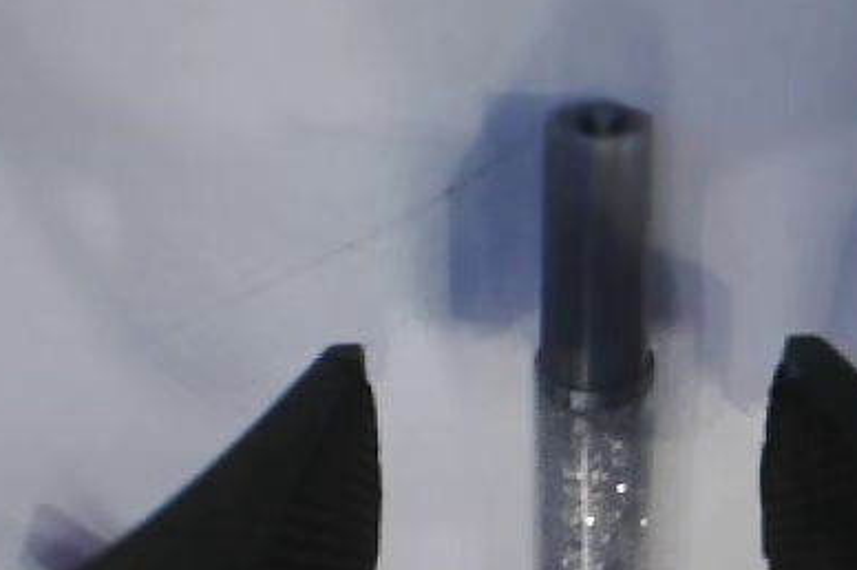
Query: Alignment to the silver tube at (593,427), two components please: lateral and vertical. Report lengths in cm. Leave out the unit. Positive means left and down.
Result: -0.3, 0.6
